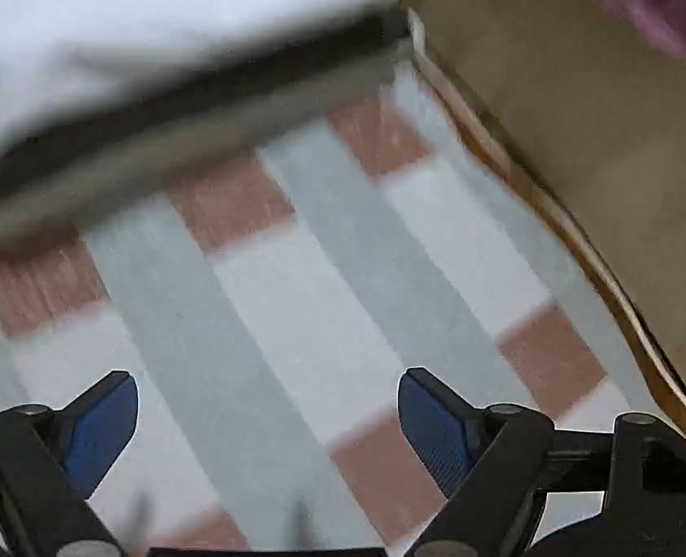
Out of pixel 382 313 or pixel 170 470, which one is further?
pixel 382 313

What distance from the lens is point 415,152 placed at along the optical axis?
0.479 m

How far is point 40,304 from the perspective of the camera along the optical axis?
0.346 metres

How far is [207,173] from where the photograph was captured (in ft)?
1.391

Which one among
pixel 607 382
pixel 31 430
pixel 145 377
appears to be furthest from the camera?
pixel 607 382

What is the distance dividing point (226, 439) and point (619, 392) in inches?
11.27

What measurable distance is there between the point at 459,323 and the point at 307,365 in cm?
11.3

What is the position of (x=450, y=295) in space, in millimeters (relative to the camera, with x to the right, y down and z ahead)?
(76, 12, 422)

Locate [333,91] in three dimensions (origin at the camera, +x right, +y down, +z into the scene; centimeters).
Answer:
(-0.6, -14.6, 45.7)

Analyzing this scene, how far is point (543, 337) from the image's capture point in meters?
0.424

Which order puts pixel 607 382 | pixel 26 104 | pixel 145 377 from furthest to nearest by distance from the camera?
pixel 607 382 > pixel 145 377 > pixel 26 104

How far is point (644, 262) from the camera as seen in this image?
1.341 ft

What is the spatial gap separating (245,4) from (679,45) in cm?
26.3

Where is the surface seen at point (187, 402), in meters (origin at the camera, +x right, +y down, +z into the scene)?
(-0.091, 0.074, 0.344)

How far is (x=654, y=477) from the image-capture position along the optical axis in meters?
0.082

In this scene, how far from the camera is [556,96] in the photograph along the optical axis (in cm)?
42.1

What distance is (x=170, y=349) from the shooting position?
1.169ft

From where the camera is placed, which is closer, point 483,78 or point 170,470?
point 170,470

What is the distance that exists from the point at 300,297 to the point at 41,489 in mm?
327

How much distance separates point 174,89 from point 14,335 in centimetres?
18.1

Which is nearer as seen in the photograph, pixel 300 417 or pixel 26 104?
pixel 26 104

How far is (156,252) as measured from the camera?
1.262 ft

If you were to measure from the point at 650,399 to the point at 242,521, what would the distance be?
1.033 ft
